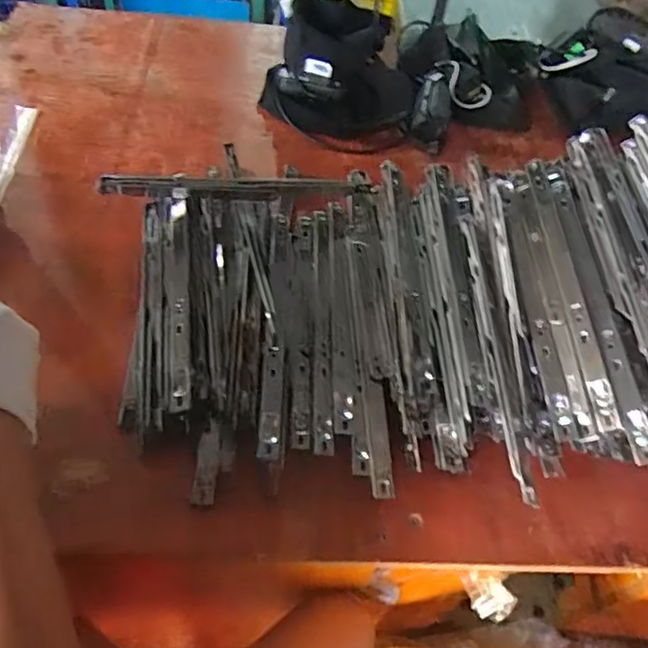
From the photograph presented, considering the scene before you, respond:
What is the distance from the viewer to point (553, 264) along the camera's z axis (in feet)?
1.86

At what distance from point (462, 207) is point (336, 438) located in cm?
30.3

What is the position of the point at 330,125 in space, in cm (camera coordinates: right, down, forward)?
(0.9, -29.4, 82.7)

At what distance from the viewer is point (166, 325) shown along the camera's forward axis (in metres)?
0.54

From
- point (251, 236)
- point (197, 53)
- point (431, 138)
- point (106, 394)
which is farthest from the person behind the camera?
point (197, 53)

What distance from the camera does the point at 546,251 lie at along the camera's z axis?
58.1 cm

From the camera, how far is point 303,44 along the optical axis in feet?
2.83

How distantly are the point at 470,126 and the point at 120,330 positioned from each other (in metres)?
0.59

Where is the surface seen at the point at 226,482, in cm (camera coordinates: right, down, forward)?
(-8.7, 14.0, 50.6)

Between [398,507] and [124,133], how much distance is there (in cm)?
62.0

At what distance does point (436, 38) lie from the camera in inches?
37.30

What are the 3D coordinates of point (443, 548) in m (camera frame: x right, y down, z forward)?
(0.102, 0.191, 0.494)

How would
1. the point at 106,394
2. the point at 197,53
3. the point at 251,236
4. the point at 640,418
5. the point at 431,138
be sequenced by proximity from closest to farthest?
the point at 640,418, the point at 106,394, the point at 251,236, the point at 431,138, the point at 197,53

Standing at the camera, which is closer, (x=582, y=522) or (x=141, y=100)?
(x=582, y=522)

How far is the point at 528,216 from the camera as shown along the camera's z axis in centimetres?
60.7

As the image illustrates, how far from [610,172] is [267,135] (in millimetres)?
458

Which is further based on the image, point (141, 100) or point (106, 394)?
point (141, 100)

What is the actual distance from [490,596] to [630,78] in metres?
0.76

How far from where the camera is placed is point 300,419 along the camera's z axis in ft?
1.76

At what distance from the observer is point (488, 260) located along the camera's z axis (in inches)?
23.46

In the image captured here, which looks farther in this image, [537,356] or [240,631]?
[240,631]

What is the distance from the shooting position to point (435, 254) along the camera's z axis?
609 millimetres

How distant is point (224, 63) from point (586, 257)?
0.65 m
